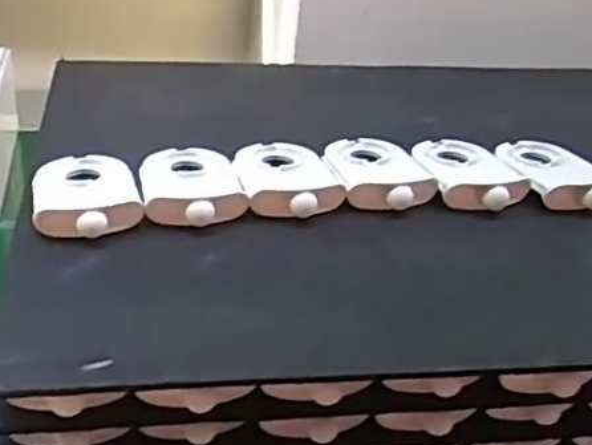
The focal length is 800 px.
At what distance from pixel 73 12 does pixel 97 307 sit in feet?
5.43

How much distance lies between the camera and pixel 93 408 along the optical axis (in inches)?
14.41

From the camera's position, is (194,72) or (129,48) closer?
(194,72)

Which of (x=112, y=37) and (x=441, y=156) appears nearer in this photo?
(x=441, y=156)

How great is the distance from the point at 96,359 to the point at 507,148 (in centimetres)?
32.5

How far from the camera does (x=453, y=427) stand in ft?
1.33

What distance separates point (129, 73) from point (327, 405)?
396 millimetres

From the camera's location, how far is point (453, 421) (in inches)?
15.97

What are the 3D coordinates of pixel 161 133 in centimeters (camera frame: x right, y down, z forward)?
(-11.5, -7.6, 68.0)

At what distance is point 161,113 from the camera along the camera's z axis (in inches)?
26.64

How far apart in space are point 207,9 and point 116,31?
23.8 cm

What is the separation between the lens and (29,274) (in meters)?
0.41

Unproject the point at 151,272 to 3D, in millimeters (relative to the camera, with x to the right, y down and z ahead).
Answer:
(-75, 26, 418)

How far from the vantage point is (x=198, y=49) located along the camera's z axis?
1879 millimetres

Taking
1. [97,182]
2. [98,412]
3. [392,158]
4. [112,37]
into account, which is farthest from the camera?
[112,37]

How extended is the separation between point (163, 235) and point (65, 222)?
5.4 centimetres

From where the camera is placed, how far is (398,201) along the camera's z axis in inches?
18.98

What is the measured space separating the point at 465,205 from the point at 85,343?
24.4 centimetres

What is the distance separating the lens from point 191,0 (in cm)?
181.3

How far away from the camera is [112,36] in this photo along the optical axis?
190.1 centimetres

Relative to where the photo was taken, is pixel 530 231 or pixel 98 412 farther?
pixel 530 231

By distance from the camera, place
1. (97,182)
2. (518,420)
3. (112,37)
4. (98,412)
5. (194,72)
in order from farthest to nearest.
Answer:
1. (112,37)
2. (194,72)
3. (97,182)
4. (518,420)
5. (98,412)

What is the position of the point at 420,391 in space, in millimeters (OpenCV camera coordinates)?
(61, 83, 396)
